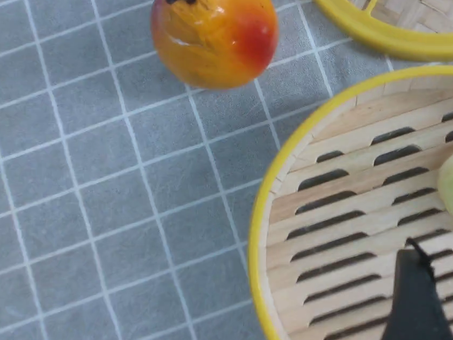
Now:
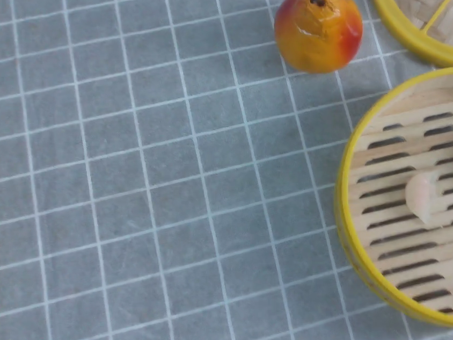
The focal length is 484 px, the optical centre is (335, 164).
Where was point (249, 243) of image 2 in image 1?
[158, 326]
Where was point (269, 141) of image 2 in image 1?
[174, 186]
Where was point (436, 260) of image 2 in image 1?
hidden
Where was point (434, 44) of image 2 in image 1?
[383, 29]
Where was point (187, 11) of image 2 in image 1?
[54, 18]
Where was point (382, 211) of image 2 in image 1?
[324, 277]
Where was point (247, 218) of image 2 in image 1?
[153, 294]
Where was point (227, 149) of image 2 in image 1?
[121, 202]
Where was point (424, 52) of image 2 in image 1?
[372, 41]
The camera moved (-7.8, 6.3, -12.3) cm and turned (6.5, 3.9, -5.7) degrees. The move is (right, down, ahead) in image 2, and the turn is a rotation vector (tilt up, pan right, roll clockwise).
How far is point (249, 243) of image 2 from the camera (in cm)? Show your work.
Same point in image 1: (158, 326)
Lens distortion: small
Corrected for the turn = (158, 326) rotated by (-6.5, -3.9, 5.7) degrees = (91, 374)
Shift in x = 91 − 249 = -158 px
Pixels from centre = 91 − 335 = -244 px
Depth = (focal length × move right − pixels from centre × move ahead) / shift = (484 × (-7.8) − (-244) × (-12.3)) / (-158) = (-3775.2 − 3001.2) / (-158) = -6776.4 / (-158) = 42.9 cm
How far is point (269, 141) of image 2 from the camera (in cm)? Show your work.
Same point in image 1: (174, 186)
Lens distortion: small
Corrected for the turn = (174, 186) rotated by (-6.5, -3.9, 5.7) degrees = (130, 224)
Shift in x = 130 − 269 = -139 px
Pixels from centre = 130 − 335 = -205 px
Depth = (focal length × move right − pixels from centre × move ahead) / shift = (484 × (-7.8) − (-205) × (-12.3)) / (-139) = (-3775.2 − 2521.5) / (-139) = -6296.7 / (-139) = 45.3 cm
